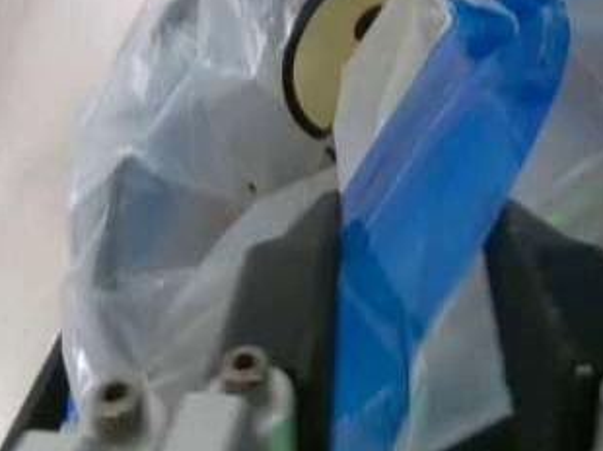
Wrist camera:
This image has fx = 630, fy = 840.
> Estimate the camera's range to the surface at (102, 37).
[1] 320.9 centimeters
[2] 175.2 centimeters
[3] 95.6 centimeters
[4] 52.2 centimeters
4
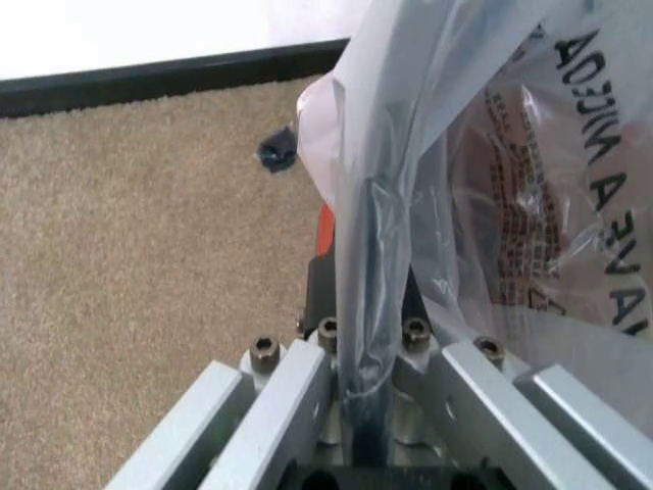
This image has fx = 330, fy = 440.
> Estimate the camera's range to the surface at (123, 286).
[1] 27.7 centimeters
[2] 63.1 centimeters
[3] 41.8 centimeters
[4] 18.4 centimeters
3
